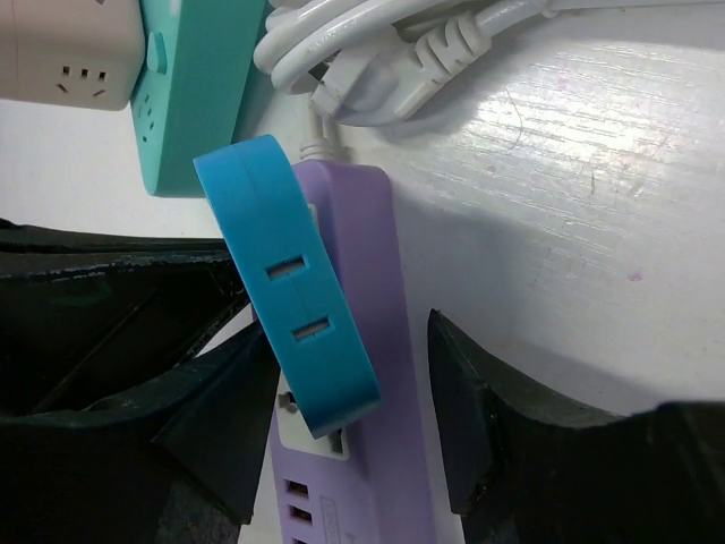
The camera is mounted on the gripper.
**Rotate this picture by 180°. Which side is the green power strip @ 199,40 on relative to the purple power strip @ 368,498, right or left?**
right

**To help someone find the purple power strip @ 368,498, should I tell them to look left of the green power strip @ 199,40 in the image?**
no

